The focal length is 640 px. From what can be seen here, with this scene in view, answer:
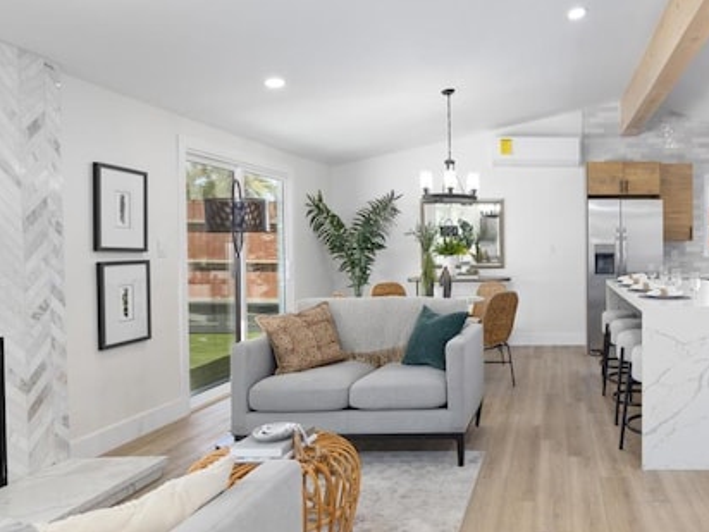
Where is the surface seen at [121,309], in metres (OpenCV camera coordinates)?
(-1.46, 0.27, 4.29)

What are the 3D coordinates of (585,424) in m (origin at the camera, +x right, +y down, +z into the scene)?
(1.59, 1.09, 4.32)

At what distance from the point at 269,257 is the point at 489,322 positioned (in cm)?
244

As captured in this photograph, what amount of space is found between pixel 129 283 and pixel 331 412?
1634mm

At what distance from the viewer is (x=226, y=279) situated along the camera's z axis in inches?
225

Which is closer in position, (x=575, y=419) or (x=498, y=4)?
(x=498, y=4)

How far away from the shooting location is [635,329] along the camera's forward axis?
167 inches

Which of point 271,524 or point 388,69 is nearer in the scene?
point 271,524

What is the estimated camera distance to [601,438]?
401 centimetres

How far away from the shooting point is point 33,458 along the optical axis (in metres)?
3.57

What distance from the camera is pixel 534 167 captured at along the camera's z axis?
7530 mm

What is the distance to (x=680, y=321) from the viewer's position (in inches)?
134

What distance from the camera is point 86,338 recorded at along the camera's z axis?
405 centimetres

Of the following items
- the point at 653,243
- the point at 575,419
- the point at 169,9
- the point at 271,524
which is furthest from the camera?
the point at 653,243

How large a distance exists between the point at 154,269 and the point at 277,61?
170 centimetres

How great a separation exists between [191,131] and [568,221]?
452 centimetres

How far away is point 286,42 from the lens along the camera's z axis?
3808 millimetres

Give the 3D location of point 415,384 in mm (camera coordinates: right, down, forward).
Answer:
(352, 668, 3646)

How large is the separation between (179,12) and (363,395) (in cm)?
221

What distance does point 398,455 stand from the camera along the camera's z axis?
12.7ft

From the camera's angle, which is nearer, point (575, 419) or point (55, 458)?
point (55, 458)

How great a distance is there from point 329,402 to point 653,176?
5.16 m

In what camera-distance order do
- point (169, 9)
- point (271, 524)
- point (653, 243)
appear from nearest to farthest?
point (271, 524) → point (169, 9) → point (653, 243)
